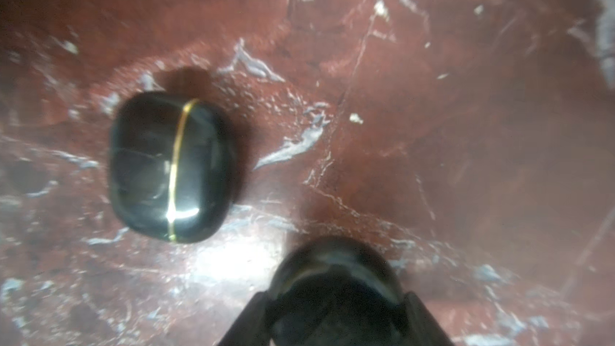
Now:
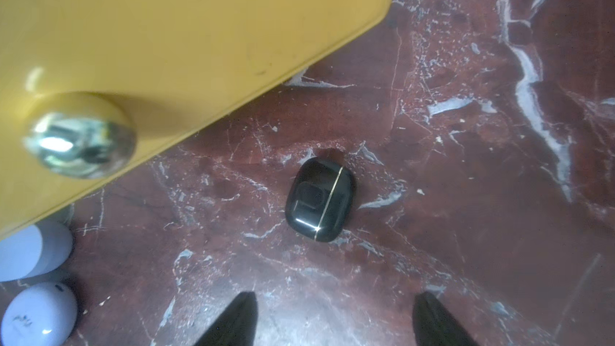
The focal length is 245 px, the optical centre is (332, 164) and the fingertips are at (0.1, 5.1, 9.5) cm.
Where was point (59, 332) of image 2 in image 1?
out of view
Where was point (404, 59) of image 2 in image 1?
out of view
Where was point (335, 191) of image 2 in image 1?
[183, 154]
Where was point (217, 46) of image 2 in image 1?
out of view
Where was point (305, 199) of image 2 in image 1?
[133, 179]
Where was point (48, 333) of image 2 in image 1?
out of view
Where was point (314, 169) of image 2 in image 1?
[134, 123]
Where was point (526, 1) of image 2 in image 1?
out of view
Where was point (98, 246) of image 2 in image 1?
out of view
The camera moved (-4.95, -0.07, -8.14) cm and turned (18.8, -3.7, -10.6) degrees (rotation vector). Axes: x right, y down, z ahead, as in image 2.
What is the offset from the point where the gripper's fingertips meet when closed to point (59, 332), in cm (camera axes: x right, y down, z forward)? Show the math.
Same point in image 1: out of view, so can't triangulate
Depth ≈ 18.2 cm
Right of the camera ≈ -20.3 cm
Down from the camera ≈ 11.7 cm
From the fingertips = (right, down, depth) - fingertips = (-20.3, 11.7, 18.2) - (0.1, 5.1, 9.5) = (-20.4, 6.6, 8.7) cm
Between the fingers? no
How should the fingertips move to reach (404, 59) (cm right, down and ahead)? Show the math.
Same point in image 1: out of view, so can't triangulate
Depth ≈ 20.2 cm
Right of the camera ≈ 5.9 cm
Down from the camera ≈ -8.1 cm
From the fingertips = (right, down, depth) - fingertips = (5.9, -8.1, 20.2) - (0.1, 5.1, 9.5) = (5.8, -13.2, 10.7) cm
Between the fingers? no
